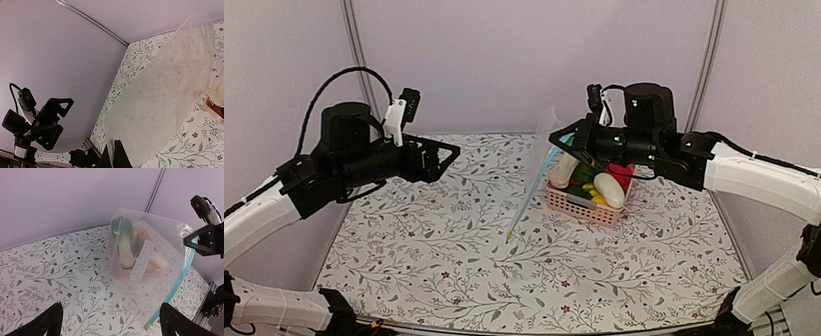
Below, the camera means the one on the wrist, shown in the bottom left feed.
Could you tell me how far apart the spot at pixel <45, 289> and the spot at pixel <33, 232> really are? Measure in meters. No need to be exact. 0.30 meters.
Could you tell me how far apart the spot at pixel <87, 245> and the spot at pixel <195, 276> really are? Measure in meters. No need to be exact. 0.66 meters.
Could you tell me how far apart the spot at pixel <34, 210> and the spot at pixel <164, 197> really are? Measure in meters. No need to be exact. 0.83 meters.
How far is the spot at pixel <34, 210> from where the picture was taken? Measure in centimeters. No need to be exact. 44 centimeters.
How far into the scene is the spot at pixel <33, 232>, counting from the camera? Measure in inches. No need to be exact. 20 inches.
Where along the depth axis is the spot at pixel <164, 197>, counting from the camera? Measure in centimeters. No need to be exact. 76 centimeters.
